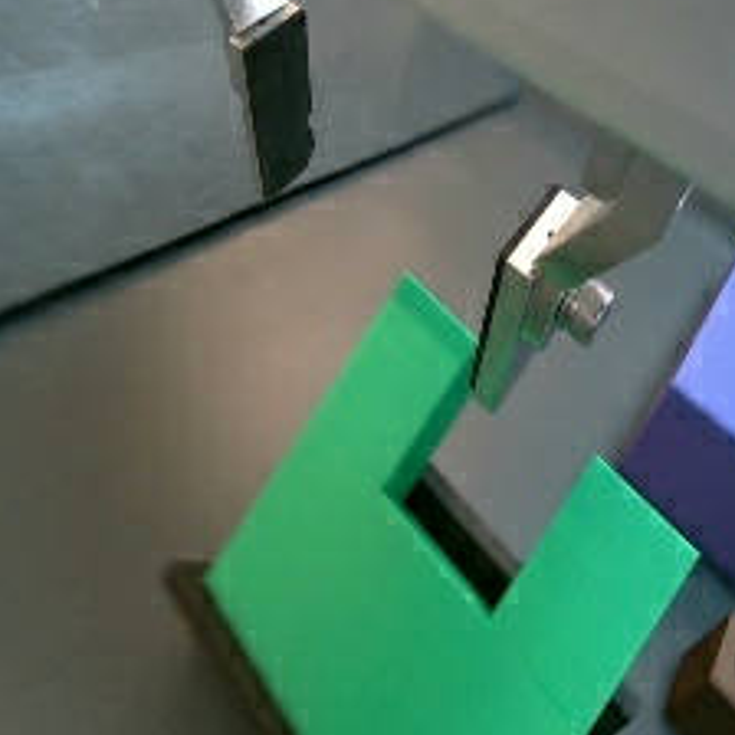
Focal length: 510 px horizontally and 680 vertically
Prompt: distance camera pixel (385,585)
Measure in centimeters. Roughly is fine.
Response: 15 centimeters.

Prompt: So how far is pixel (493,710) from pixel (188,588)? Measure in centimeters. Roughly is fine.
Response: 9 centimeters.

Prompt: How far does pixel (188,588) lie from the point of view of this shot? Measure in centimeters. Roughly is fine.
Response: 15 centimeters.

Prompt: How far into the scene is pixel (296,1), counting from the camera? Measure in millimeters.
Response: 359 millimeters.

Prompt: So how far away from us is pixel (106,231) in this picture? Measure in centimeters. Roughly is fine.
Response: 27 centimeters.

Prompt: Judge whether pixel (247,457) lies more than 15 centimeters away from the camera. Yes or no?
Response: Yes.

